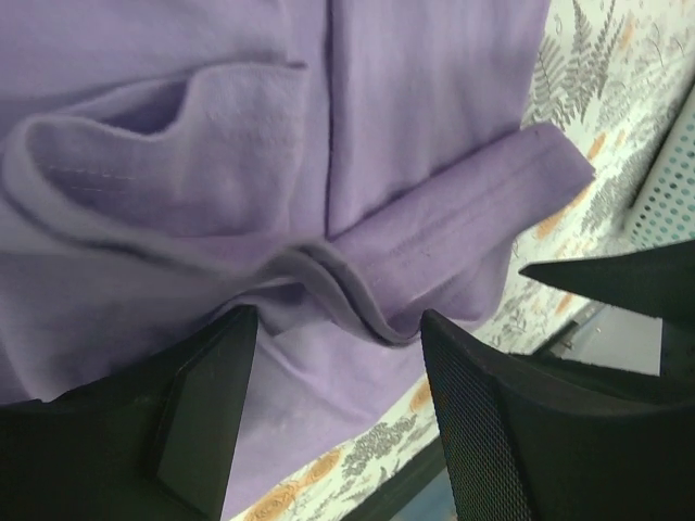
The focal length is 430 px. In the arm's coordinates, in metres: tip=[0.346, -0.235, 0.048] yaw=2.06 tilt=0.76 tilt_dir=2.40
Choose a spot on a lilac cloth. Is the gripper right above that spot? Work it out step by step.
Lilac cloth: at (315, 163)
Where the gripper would land: (333, 314)
Error right in the picture: about 0.013 m, after correcting for the viewing angle (in raw pixels, the point is left of the landing spot)
Error up in the picture: about 0.045 m
Picture right, in the arm's axes = (cos(yaw), sin(yaw)) = (cos(2.06), sin(2.06)) = (-0.470, 0.883)
Picture up, in the arm's axes = (-sin(yaw), cos(yaw)) = (-0.883, -0.470)
Move = error right * picture right + error up * picture up = 0.013 * (-0.470, 0.883) + 0.045 * (-0.883, -0.470) = (-0.046, -0.010) m
Goal = tip + move = (0.346, -0.235) + (-0.046, -0.010) = (0.300, -0.245) m
Length of the move = sqrt((-0.046)^2 + (-0.010)^2) = 0.047 m
Lined up (within 0.02 m)? 0.047 >= 0.02, so no
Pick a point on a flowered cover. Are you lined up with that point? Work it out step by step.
Flowered cover: at (614, 75)
Where the gripper would land: (333, 314)
Error right in the picture: about 0.258 m
Error up in the picture: about 0.037 m
Picture right, in the arm's axes = (cos(yaw), sin(yaw)) = (cos(2.06), sin(2.06)) = (-0.470, 0.883)
Picture up, in the arm's axes = (-sin(yaw), cos(yaw)) = (-0.883, -0.470)
Move = error right * picture right + error up * picture up = 0.258 * (-0.470, 0.883) + 0.037 * (-0.883, -0.470) = (-0.154, 0.210) m
Goal = tip + move = (0.346, -0.235) + (-0.154, 0.210) = (0.192, -0.025) m
Length of the move = sqrt((-0.154)^2 + 0.210^2) = 0.260 m
Lined up (within 0.02 m)? 0.260 >= 0.02, so no
